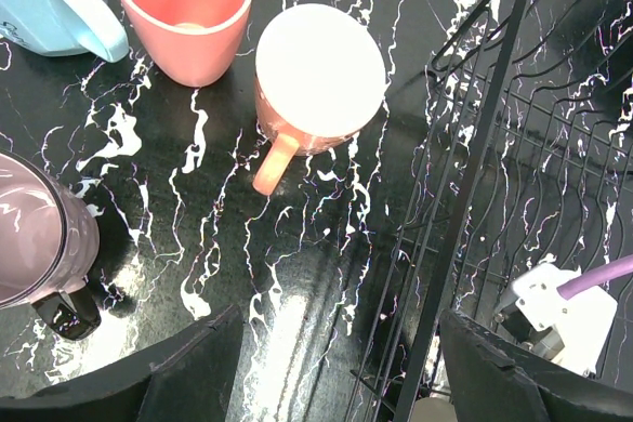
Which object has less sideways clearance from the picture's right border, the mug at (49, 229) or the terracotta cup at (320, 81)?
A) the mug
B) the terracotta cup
B) the terracotta cup
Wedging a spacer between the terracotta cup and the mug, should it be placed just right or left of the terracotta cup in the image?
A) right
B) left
B) left
